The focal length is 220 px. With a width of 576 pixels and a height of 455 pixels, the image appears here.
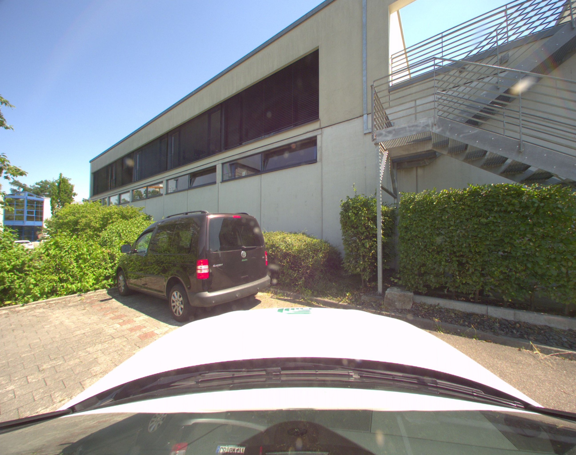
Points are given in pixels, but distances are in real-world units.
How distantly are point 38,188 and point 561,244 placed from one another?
390 ft

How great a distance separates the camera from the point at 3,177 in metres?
6.63

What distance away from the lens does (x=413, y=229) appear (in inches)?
152

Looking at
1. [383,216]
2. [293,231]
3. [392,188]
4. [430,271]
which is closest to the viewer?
[430,271]

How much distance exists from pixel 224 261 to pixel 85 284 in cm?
426

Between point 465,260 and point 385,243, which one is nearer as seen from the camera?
point 465,260

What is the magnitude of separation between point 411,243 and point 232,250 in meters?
3.21

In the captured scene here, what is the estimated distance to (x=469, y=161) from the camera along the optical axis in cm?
428

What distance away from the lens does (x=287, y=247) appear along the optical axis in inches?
204

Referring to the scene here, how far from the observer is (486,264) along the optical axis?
10.8ft

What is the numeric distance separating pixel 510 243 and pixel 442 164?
10.1 feet

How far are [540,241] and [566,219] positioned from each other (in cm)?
37

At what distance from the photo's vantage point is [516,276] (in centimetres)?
316

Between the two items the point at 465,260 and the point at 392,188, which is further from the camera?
the point at 392,188

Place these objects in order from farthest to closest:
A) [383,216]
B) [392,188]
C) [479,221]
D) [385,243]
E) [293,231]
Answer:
[293,231] > [392,188] > [385,243] > [383,216] > [479,221]

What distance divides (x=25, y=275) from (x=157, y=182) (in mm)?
11152

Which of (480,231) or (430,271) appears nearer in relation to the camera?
(480,231)

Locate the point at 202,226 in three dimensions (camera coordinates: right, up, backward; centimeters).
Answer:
(-144, -1, -348)

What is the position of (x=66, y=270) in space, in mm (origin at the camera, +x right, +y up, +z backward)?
(-5574, -1081, -5317)

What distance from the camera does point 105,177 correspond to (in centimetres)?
2158

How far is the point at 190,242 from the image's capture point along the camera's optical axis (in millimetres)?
3489

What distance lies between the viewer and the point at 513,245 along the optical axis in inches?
124

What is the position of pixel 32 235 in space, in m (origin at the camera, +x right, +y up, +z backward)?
(-43.78, -1.51, -36.34)
